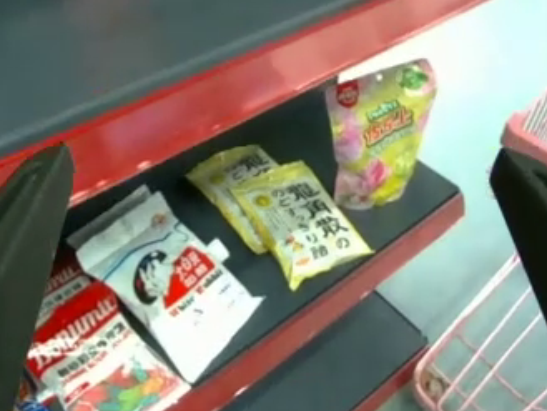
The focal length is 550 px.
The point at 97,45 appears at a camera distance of 36 cm.
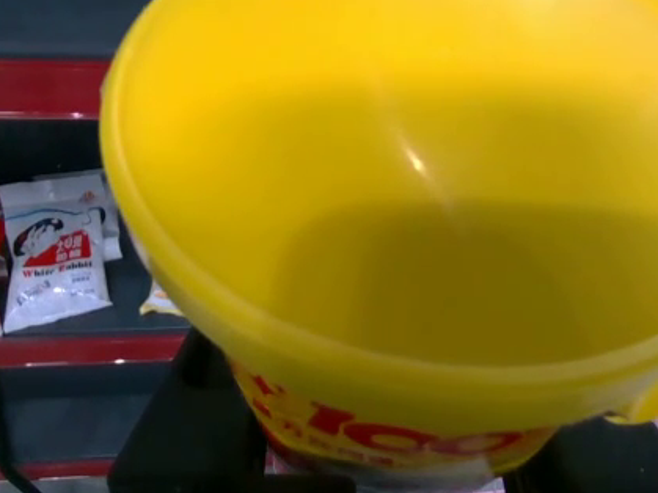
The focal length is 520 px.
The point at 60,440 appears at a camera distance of 98 cm.
